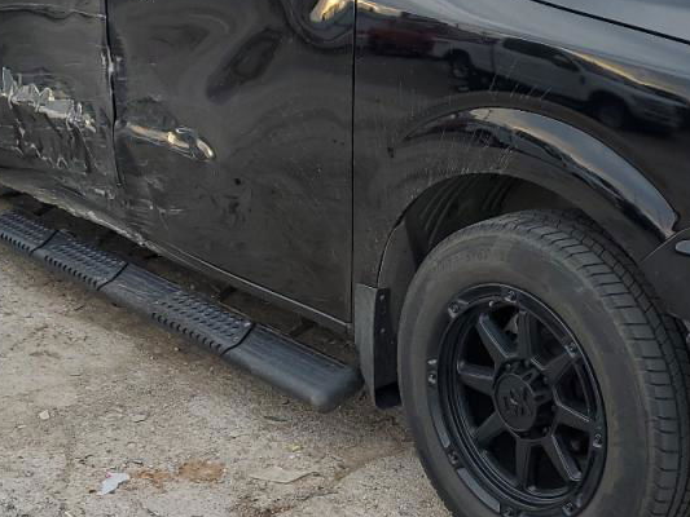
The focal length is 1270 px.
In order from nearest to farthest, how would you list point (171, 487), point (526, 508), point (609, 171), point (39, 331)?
point (609, 171), point (526, 508), point (171, 487), point (39, 331)

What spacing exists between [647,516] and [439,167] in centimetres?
87

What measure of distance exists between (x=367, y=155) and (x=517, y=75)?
533mm

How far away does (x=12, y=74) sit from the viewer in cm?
429

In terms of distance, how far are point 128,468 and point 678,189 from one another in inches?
73.6

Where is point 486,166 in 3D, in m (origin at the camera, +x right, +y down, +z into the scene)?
(0.30, -0.20, 2.72)

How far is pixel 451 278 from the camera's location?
2.84 m

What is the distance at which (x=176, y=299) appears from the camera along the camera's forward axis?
13.2 ft

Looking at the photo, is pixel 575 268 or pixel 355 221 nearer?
pixel 575 268

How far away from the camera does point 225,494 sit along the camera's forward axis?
3436 millimetres

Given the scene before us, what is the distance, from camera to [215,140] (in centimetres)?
347

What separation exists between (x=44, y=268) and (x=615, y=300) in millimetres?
2794

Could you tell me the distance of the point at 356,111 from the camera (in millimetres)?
3036

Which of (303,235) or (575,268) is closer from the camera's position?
(575,268)

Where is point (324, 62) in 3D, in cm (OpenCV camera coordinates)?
(-5, -48, 310)

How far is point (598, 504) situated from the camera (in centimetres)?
268

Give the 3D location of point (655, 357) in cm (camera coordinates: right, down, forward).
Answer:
(61, 20, 247)

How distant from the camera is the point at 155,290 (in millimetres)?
4113

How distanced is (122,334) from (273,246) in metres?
1.32

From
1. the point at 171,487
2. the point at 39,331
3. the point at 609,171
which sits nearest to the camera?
the point at 609,171

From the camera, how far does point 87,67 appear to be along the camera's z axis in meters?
3.89

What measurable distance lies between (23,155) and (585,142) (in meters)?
2.44

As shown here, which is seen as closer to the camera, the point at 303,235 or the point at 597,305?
the point at 597,305
